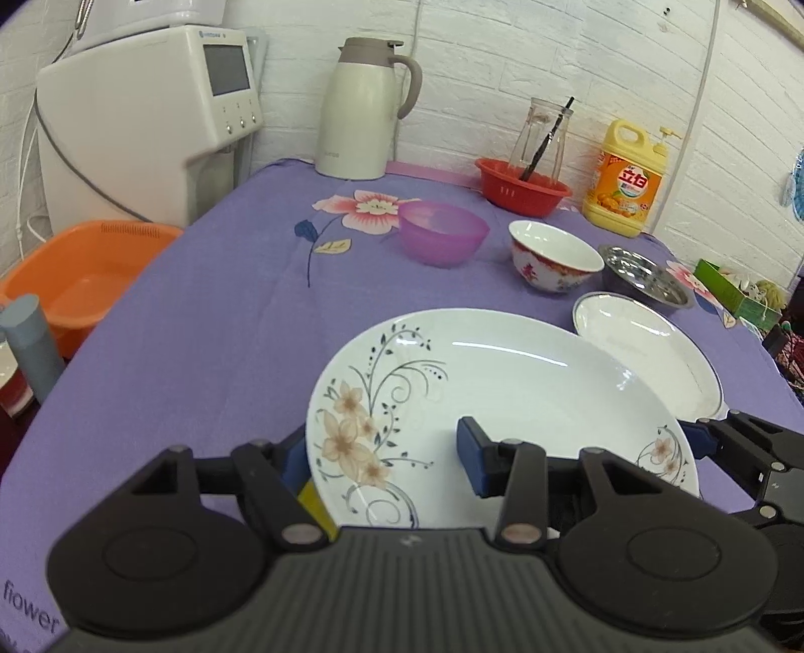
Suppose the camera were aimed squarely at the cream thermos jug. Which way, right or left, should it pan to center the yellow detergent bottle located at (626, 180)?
right
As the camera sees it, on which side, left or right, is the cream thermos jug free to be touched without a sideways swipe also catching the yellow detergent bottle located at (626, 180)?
left
